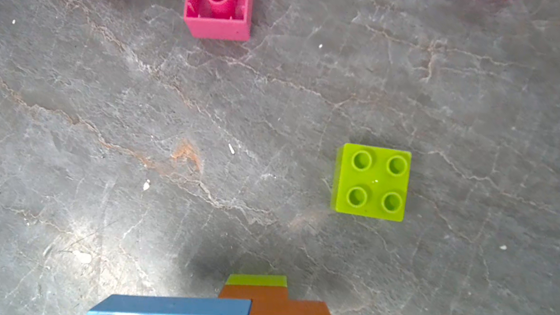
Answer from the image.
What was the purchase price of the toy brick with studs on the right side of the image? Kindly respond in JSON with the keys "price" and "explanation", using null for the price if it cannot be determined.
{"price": null, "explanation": "The purchase price of the brick cannot be determined from the photograph."}
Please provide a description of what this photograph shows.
The photograph shows a lime green toy brick with four round studs on a grey, veined surface, with part of a pink brick at the top and blue, orange-brown and lime green shapes at the bottom edge.
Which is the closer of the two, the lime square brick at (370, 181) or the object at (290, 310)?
The object at (290, 310)
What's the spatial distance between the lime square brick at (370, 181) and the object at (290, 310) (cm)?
Approx. 7 centimetres
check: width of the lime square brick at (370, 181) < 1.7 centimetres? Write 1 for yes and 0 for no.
0
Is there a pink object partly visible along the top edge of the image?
Yes, a pink object is partly visible along the top edge.
